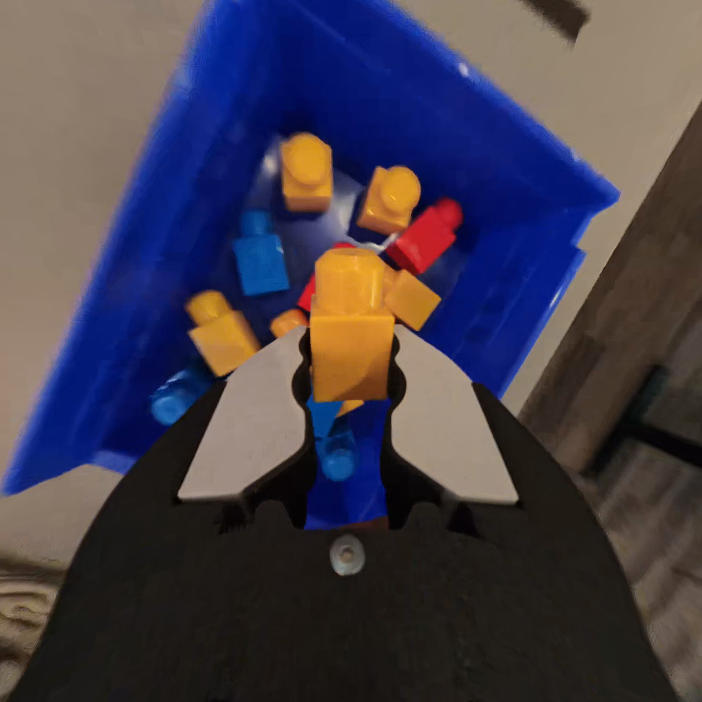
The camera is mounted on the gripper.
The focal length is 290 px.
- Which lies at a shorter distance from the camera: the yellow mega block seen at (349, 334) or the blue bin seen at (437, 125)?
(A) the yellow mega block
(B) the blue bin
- (A)
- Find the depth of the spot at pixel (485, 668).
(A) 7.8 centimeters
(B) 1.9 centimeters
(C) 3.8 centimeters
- (C)
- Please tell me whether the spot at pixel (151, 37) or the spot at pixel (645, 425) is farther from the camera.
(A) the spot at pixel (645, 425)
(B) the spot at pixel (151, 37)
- (A)
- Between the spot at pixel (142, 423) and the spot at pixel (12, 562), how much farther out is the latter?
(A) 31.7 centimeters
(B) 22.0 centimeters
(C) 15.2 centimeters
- (C)
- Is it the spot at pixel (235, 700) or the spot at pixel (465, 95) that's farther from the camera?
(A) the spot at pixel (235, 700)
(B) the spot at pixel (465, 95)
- (B)
